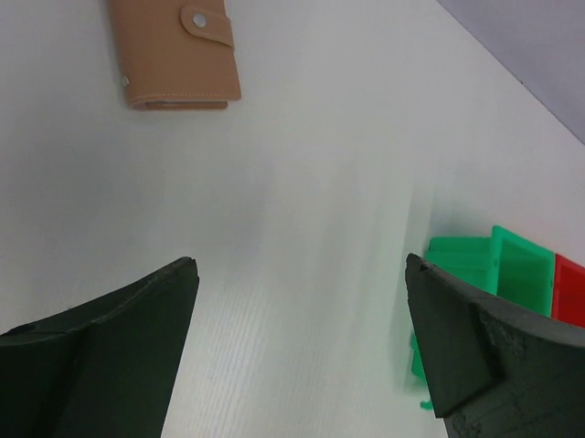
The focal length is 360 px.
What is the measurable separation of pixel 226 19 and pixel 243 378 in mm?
268

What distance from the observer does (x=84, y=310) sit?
89mm

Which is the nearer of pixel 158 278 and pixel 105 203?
pixel 158 278

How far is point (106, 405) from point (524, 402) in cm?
8.9

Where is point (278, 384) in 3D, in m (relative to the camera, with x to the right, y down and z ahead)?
(-0.015, 0.133, 0.287)

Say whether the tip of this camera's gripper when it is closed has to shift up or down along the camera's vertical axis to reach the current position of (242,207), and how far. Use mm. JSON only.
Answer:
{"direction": "up", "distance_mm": 29}

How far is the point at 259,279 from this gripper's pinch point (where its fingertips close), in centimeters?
14.0

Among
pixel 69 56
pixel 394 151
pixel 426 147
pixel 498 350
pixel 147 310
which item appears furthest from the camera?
pixel 426 147

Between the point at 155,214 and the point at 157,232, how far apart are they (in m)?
0.012

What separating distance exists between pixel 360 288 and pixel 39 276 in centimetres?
25.0

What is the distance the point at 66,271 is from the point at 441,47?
1.474 ft

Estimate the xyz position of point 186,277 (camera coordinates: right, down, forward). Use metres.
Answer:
(-0.042, 0.022, 0.135)

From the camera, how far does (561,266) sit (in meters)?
0.393

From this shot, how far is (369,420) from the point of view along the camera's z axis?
1.102 ft

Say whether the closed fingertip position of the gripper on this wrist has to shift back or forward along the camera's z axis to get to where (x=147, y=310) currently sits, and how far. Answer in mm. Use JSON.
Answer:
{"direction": "back", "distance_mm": 47}

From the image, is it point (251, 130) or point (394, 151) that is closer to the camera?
point (251, 130)

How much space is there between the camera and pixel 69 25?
8.72 inches

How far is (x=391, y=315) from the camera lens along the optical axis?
1.175 ft

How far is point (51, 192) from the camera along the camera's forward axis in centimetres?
21.3

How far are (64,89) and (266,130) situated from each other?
140mm

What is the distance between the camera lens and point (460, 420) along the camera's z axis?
0.097 m

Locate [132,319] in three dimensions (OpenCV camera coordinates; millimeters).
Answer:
(-43, 26, 93)

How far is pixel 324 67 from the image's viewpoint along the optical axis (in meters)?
0.328

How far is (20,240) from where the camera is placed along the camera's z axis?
0.668ft

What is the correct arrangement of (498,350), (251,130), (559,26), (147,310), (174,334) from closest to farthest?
1. (498,350)
2. (147,310)
3. (174,334)
4. (251,130)
5. (559,26)

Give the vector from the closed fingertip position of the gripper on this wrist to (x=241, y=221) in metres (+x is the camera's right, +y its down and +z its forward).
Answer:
(-0.044, -0.018, 0.128)

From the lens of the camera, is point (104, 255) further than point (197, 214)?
No
